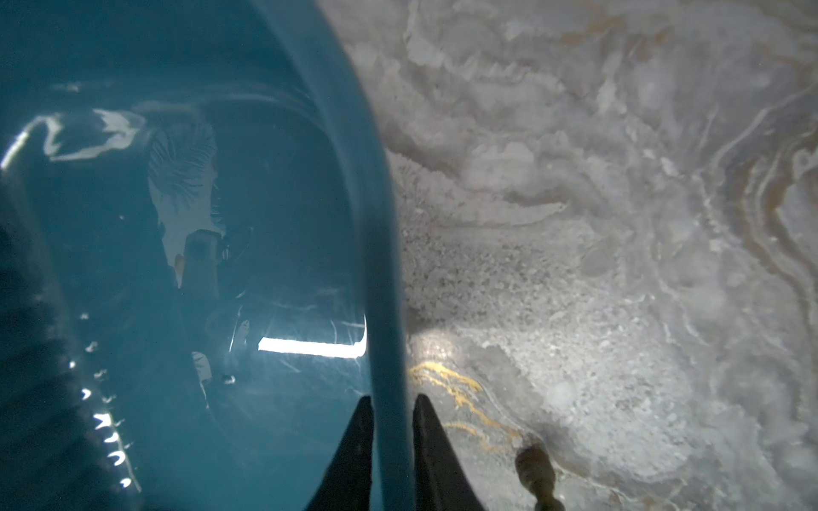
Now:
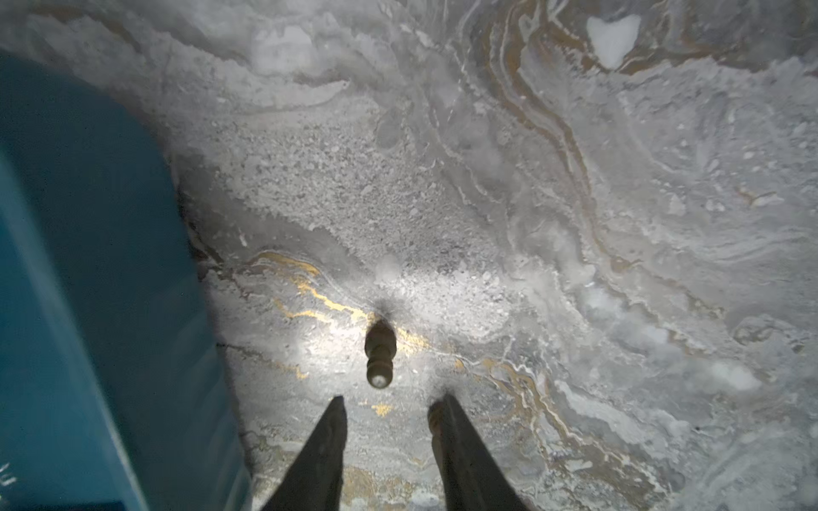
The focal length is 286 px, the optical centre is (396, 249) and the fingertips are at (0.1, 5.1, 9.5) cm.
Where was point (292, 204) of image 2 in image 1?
[470, 320]
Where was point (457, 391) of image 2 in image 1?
out of view
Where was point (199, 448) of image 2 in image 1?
out of view
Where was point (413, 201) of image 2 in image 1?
[607, 333]
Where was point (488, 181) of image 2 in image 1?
[702, 322]
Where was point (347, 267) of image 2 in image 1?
[514, 387]
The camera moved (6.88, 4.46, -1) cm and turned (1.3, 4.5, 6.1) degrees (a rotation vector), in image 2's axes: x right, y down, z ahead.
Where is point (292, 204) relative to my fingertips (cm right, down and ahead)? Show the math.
Same point in image 1: (470, 320)
Lens distortion: small
Corrected for the turn = (470, 320) rotated by (-1.3, -4.5, -6.1) degrees = (454, 319)
Disparity in x = 454 - 292 = 162 px
Pixels from centre = 454 - 396 = 58 px
Depth = (focal length * move right - pixels from centre * move ahead) / disparity = (286 * 6.88 - 58 * (-1)) / 162 = (1967.68 - (-58)) / 162 = 2025.68 / 162 = 12.5 cm
Right of the camera: about -4.5 cm
Down from the camera: about -1.8 cm
From the fingertips = (right, down, depth) - fingertips = (-4.5, -1.8, 12.5) - (0.1, 5.1, 9.5) = (-4.6, -6.9, 3.0) cm
Would the fingertips close on that exact spot? no
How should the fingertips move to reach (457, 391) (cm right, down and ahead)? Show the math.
Same point in image 1: out of view, so can't triangulate
Depth: about 15.2 cm
Right of the camera: about 3.2 cm
Down from the camera: about 7.0 cm
From the fingertips = (right, down, depth) - fingertips = (3.2, 7.0, 15.2) - (0.1, 5.1, 9.5) = (3.1, 1.9, 5.7) cm
Would the fingertips close on that exact spot? no
